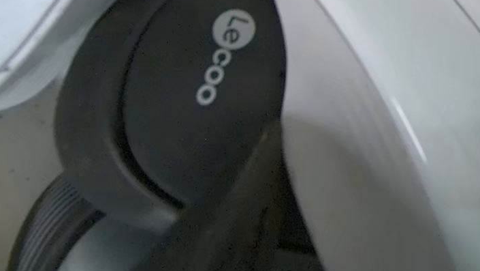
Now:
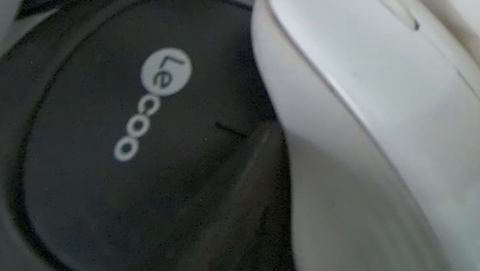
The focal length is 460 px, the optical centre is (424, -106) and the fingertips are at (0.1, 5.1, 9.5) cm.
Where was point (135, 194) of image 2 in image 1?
[217, 134]
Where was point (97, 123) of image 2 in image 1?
[181, 71]
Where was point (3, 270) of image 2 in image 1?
[103, 197]
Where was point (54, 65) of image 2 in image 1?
[144, 19]
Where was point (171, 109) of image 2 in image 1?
[240, 62]
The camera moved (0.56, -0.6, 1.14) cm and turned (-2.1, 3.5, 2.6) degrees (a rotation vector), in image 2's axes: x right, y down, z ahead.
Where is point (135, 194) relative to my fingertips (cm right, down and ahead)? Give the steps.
In image 1: (217, 134)
Lens distortion: small
Without the rotation = (217, 134) rotated by (2.1, -3.5, -2.6) degrees = (198, 129)
Shift in y = 129 - 194 = -65 px
Pixels from centre = 129 - (-106) = 235 px
Depth = (focal length × move down - pixels from centre × move ahead) / shift = (460 × (-0.6) - 235 × 1.14) / (-65) = (-276 - 267.9) / (-65) = -543.9 / (-65) = 8.4 cm
Right of the camera ≈ -5.3 cm
Down from the camera ≈ 5.1 cm
From the fingertips = (right, down, depth) - fingertips = (-5.3, 5.1, 8.4) - (0.1, 5.1, 9.5) = (-5.4, 0.0, -1.1) cm
Between the fingers? no
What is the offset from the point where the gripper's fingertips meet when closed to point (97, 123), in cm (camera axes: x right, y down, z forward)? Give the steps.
In image 1: (181, 71)
Lens distortion: small
Without the rotation = (181, 71) rotated by (2.1, -3.5, -2.6) degrees = (156, 69)
Shift in x = 156 - 97 = 59 px
Pixels from centre = 156 - 424 = -268 px
Depth = (focal length × move right - pixels from centre × move ahead) / shift = (460 × 0.56 - (-268) × 1.14) / 59 = (257.6 - (-305.52)) / 59 = 563.12 / 59 = 9.5 cm
Right of the camera ≈ -6.8 cm
Down from the camera ≈ 4.5 cm
From the fingertips = (right, down, depth) - fingertips = (-6.8, 4.5, 9.5) - (0.1, 5.1, 9.5) = (-6.9, -0.6, 0.0) cm
Between the fingers? no
